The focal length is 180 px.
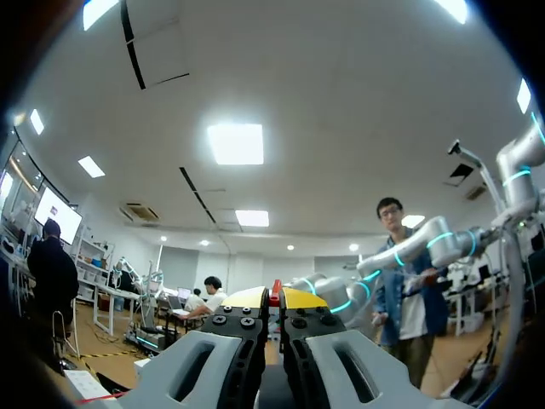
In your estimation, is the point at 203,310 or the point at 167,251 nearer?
the point at 203,310

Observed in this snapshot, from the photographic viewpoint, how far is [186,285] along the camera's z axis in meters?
4.78

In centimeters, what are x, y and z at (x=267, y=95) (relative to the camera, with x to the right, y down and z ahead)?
(-7.9, -103.9, 139.5)

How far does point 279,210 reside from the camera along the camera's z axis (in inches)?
127.08

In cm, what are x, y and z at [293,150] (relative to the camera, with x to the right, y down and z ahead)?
(19.4, -69.6, 199.9)

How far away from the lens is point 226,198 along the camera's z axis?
291.7 centimetres

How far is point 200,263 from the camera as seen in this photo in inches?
201.62

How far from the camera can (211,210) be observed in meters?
3.27

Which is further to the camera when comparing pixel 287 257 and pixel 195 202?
pixel 287 257

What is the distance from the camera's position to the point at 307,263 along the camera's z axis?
5.10 m

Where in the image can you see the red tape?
(274, 292)

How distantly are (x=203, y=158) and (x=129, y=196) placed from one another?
222.4 centimetres

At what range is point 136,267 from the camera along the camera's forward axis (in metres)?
4.13

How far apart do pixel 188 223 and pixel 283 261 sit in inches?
112.78

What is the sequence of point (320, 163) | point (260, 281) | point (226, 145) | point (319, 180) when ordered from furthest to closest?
point (260, 281) → point (319, 180) → point (320, 163) → point (226, 145)

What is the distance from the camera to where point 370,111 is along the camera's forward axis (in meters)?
1.41

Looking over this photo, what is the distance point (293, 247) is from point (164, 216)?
10.608ft

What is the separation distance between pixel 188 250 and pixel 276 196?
4152 millimetres
